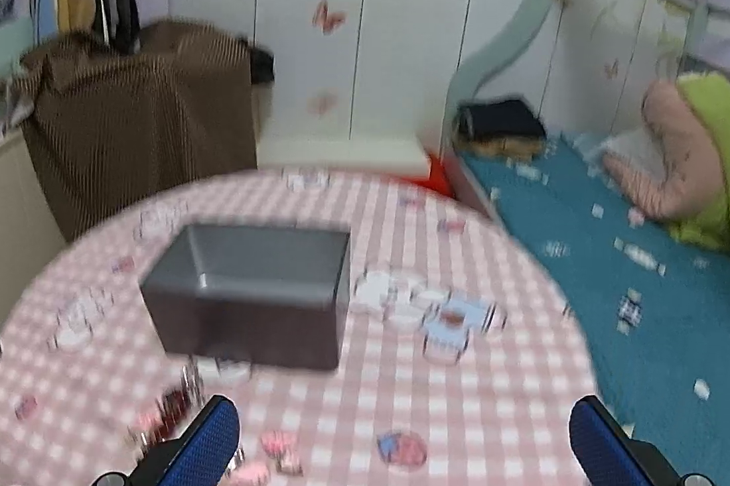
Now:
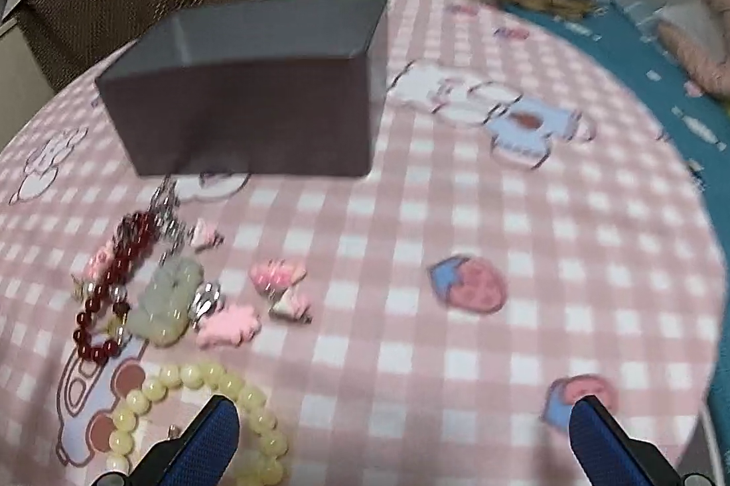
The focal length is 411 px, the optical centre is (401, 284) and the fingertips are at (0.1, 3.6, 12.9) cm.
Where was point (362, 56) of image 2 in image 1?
[332, 298]
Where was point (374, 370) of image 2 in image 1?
out of view
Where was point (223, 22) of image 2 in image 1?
[228, 244]
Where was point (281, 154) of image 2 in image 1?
[275, 352]
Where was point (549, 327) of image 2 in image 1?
[456, 474]
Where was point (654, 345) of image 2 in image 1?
[533, 480]
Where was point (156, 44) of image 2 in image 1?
[179, 258]
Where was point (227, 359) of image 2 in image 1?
out of view
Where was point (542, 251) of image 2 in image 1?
[454, 423]
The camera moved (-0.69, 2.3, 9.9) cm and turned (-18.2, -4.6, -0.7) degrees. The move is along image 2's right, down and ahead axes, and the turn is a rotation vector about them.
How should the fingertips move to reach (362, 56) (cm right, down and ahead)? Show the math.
Same point in image 1: (332, 298)
Lens distortion: too large to triangulate
Depth by eye ≈ 14.4 cm
Right of the camera ≈ -1.6 cm
Down from the camera ≈ -9.1 cm
Offset = (right, down, depth) - fingertips = (-1.6, -9.1, 14.4) - (0.1, 3.6, 12.9) = (-1.7, -12.7, 1.5) cm
Between the fingers? no
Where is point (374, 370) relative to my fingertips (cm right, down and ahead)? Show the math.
Same point in image 1: out of view, so can't triangulate
Depth by eye ≈ 14.4 cm
Right of the camera = (x - centre x) · depth / focal length = (374 - 401) · 14.4 / 411 = -0.9 cm
Down from the camera = (y - centre y) · depth / focal length = (370 - 284) · 14.4 / 411 = 3.0 cm
Offset = (right, down, depth) - fingertips = (-0.9, 3.0, 14.4) - (0.1, 3.6, 12.9) = (-1.0, -0.6, 1.5) cm
Between the fingers? no
